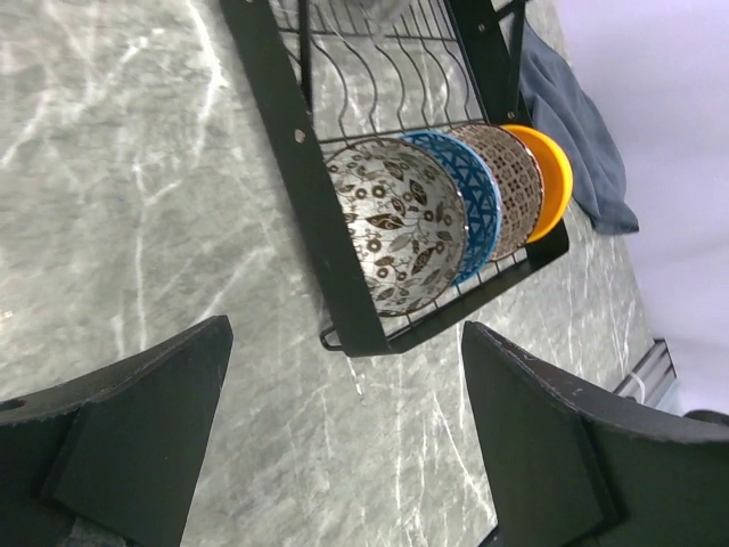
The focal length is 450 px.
The estimated depth of the spot at (160,106) from the camera is 293 mm.
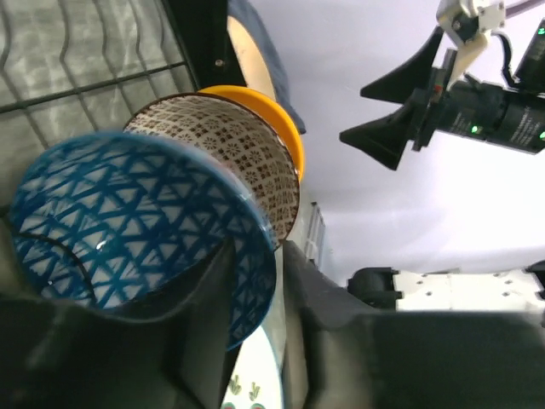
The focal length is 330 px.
The estimated depth of the spot at (267,181) from the camera is 219 mm.
